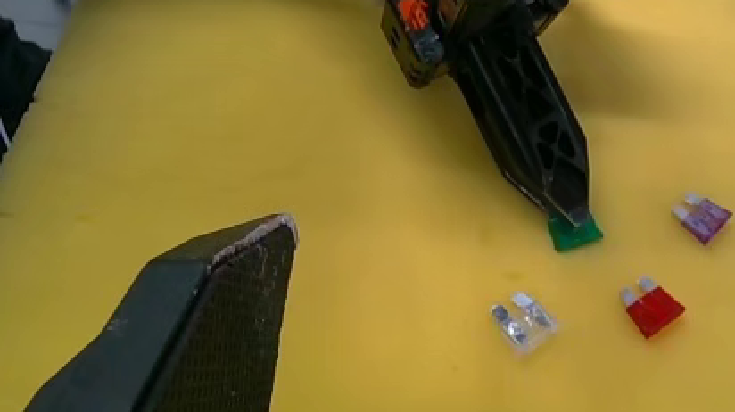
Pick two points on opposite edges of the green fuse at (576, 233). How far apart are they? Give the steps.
Actual size ~ 2.0 cm
Endpoints: (550, 233), (602, 233)
Size in pixels = 602 - 550 = 52 px
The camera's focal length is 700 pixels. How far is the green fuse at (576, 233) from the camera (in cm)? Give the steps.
Depth = focal length * actual size / size in pixels = 700 * 2.0 / 52 = 26.9 cm
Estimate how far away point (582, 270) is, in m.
0.25
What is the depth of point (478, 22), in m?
0.23
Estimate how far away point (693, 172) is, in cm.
29.4
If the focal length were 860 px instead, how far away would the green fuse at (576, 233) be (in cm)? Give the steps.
Depth = focal length * actual size / size in pixels = 860 * 2.0 / 52 = 33.1 cm
